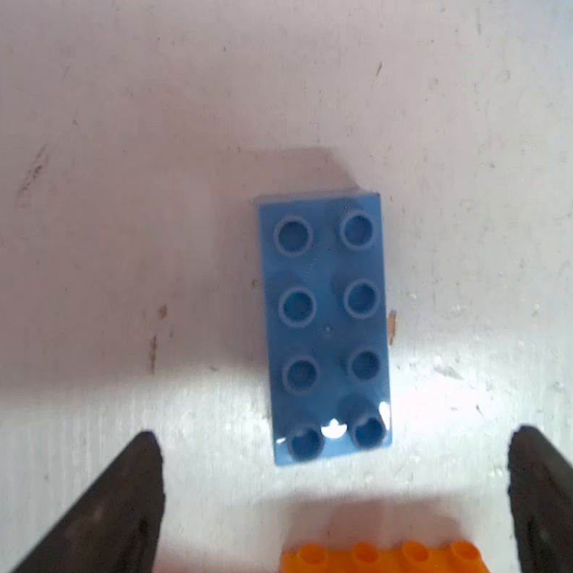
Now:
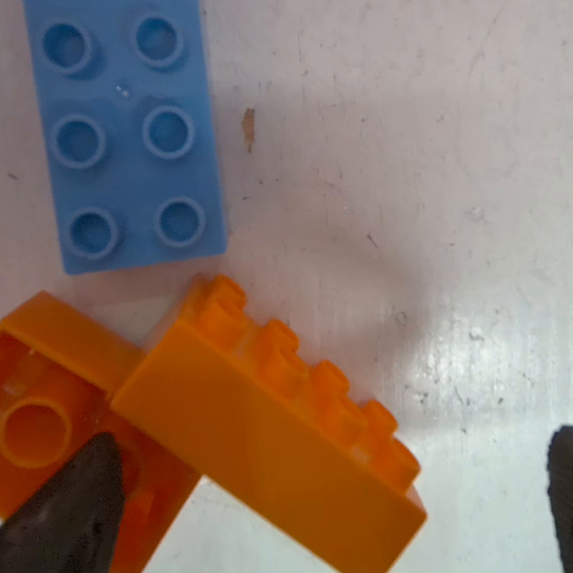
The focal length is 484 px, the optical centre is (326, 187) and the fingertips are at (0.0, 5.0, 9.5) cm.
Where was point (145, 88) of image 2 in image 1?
[350, 334]
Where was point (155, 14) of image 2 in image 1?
[363, 281]
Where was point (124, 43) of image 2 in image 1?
[339, 303]
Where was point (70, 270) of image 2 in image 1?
[279, 463]
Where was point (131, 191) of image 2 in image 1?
[334, 407]
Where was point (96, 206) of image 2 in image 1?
[310, 422]
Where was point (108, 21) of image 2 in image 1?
[327, 285]
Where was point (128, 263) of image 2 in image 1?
[327, 458]
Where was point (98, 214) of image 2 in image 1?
[312, 429]
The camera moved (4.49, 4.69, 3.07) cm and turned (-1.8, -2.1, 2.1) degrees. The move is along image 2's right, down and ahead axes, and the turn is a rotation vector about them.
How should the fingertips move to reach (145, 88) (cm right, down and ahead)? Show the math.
In image 1: (350, 334)
Lens distortion: small, but non-square pixels can throw off triangulation
Depth ≈ 9.4 cm
Right of the camera = (x - centre x) · depth / focal length = (145 - 326) · 9.4 / 484 = -3.5 cm
Down from the camera = (y - centre y) · depth / focal length = (88 - 187) · 9.4 / 484 = -1.9 cm
From the fingertips = (right, down, depth) - fingertips = (-3.5, -1.9, 9.4) - (0.0, 5.0, 9.5) = (-3.5, -6.9, -0.1) cm
Between the fingers? no
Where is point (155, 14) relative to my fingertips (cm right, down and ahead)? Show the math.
In image 1: (363, 281)
Lens distortion: small
With the camera's turn undone = (363, 281) rotated by (1.8, 2.1, -2.1) degrees = (384, 264)
Disparity in y = 264 - 14 = 250 px
Pixels from centre = 264 - 187 = 77 px
Depth = (focal length · move down - pixels from centre · move ahead) / disparity = (484 · 4.69 - 77 · 3.07) / 250 = (2269.96 - 236.39) / 250 = 2033.57 / 250 = 8.1 cm
Right of the camera ≈ -2.9 cm
Down from the camera ≈ -2.7 cm
From the fingertips = (right, down, depth) - fingertips = (-2.9, -2.7, 8.1) - (0.0, 5.0, 9.5) = (-2.9, -7.7, -1.4) cm
Between the fingers? no
